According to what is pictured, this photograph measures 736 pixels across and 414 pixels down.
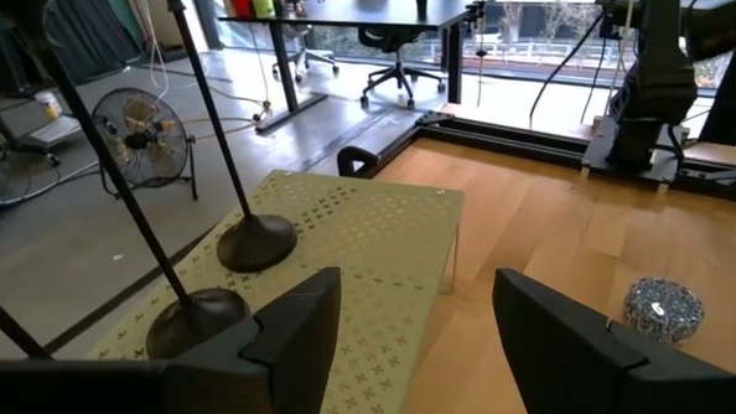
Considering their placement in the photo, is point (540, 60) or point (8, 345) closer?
point (8, 345)

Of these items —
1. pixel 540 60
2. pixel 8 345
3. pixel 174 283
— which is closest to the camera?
pixel 174 283

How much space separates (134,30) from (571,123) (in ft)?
17.492

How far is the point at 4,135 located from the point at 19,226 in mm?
1044

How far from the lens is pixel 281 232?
348 millimetres

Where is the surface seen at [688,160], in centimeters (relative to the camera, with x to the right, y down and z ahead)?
(51.3, -7.4, 62.3)

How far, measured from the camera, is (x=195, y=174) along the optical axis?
2612 mm

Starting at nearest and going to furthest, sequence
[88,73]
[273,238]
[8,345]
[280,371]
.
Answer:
[280,371], [273,238], [8,345], [88,73]

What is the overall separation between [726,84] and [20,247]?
9.668ft

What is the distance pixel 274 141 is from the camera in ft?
9.470

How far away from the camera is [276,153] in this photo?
2734mm

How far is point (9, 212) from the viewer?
2.440 metres

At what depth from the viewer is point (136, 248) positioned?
2.028 m

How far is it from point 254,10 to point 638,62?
94.11 inches

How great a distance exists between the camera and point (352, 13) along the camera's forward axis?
2315mm

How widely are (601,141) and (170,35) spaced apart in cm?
527.8

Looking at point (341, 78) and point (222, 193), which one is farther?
point (341, 78)

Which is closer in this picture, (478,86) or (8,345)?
(8,345)

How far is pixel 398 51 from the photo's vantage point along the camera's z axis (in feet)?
11.050

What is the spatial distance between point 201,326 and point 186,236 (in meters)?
1.997

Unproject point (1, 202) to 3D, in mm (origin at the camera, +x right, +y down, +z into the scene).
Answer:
(-2191, -25, 2440)

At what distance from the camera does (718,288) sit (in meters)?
0.436

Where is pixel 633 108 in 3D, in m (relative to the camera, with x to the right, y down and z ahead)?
(0.373, -0.138, 0.550)
